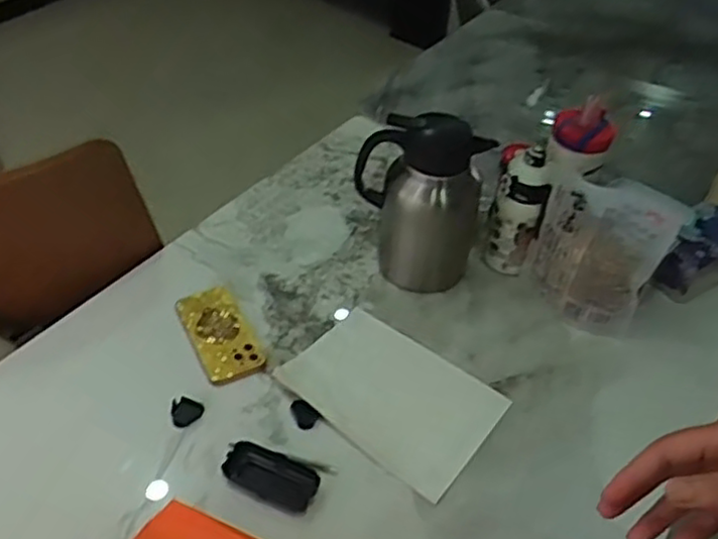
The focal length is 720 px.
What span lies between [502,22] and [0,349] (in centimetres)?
163.7

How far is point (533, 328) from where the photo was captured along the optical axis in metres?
1.073

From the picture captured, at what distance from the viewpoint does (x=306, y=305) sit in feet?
3.540

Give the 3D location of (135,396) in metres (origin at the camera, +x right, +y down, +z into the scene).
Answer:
(-0.286, 0.162, 0.922)

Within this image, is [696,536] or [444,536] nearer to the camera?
[696,536]

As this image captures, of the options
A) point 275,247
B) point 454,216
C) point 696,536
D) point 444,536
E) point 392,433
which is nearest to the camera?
point 696,536

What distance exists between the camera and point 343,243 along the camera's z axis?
1207 millimetres

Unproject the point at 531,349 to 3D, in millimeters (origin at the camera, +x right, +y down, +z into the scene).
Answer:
(250, 116, 1043)

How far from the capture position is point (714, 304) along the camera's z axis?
112.1 cm

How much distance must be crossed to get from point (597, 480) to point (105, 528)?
0.588 m

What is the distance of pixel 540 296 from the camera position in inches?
43.58

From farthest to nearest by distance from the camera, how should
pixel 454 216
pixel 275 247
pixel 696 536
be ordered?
pixel 275 247 > pixel 454 216 > pixel 696 536

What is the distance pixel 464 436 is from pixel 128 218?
1.866ft

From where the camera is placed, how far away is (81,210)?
98.8 cm

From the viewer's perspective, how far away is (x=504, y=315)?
1087 millimetres

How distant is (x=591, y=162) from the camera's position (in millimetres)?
1080

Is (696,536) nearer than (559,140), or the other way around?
(696,536)

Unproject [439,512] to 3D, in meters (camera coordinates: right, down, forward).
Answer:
(0.095, 0.286, 0.850)

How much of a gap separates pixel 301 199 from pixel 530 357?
50.5 centimetres

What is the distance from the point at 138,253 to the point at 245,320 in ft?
0.671

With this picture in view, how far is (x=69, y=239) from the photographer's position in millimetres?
990

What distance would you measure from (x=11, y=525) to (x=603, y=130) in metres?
0.931

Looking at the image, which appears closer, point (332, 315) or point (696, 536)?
point (696, 536)
